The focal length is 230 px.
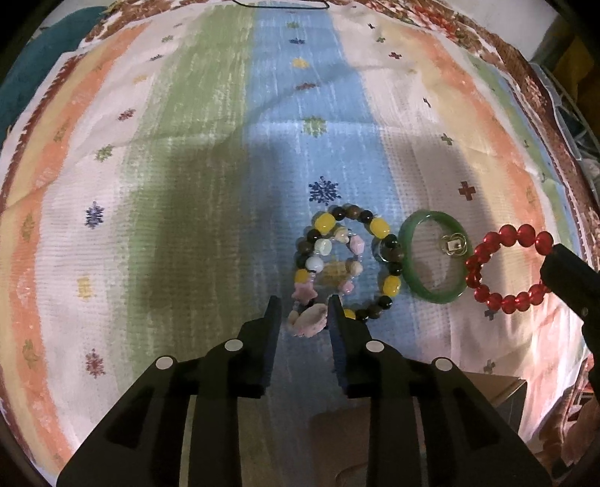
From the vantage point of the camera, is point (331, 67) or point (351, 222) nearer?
point (351, 222)

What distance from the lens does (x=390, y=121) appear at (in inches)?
7.24

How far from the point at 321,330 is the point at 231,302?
0.190ft

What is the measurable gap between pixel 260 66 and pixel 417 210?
21.3cm

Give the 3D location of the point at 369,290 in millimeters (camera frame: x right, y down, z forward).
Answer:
(44, 29, 147)

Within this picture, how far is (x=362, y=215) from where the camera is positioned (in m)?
0.153

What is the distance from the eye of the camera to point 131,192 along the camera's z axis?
0.447 ft

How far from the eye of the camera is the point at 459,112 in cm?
21.5

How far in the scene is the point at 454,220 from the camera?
163 mm

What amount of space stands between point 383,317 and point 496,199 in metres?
0.193

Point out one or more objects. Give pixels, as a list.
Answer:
- green bangle [407, 244]
- pastel strand [306, 324]

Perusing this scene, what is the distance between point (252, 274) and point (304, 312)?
0.039 m

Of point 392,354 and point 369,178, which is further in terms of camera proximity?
point 369,178

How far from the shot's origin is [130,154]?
0.142 metres

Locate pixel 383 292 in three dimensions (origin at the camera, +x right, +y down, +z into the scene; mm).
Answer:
(54, 31, 147)

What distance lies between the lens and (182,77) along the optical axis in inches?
6.72

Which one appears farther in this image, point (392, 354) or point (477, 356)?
point (477, 356)

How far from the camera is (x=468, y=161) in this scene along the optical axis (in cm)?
18.9
